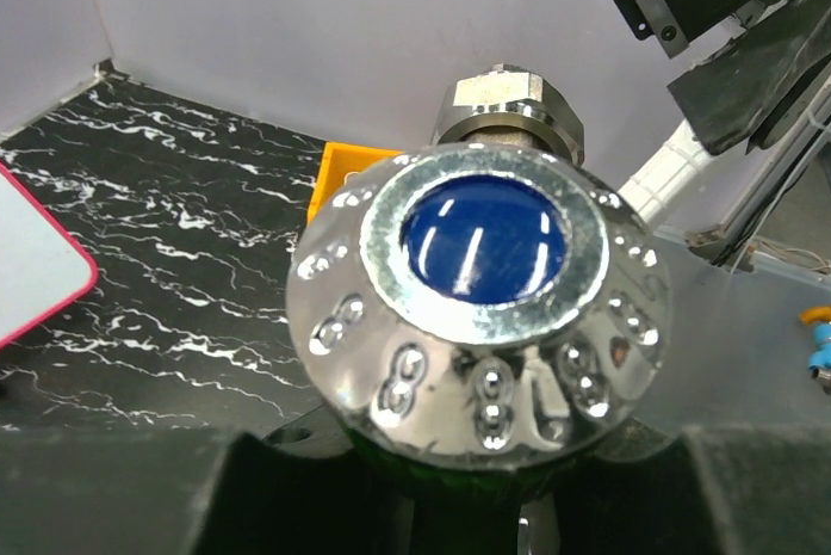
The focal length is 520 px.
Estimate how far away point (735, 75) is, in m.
0.166
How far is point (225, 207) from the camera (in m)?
0.673
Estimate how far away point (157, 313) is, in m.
0.554
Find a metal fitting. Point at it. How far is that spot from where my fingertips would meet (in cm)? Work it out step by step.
Where the fingertips would meet: pixel (473, 334), depth ≈ 14.9 cm
Metal fitting: pixel (503, 106), depth ≈ 12.3 cm
Ahead = object depth − fingertip depth = 12.3 − 14.9 = -2.6 cm
Right of the fingertips ≈ 0.8 cm
Down from the fingertips ≈ -5.7 cm
Total distance = √(ahead² + right² + down²) = √((-2.6)² + 0.8² + (-5.7)²) = 6.3 cm
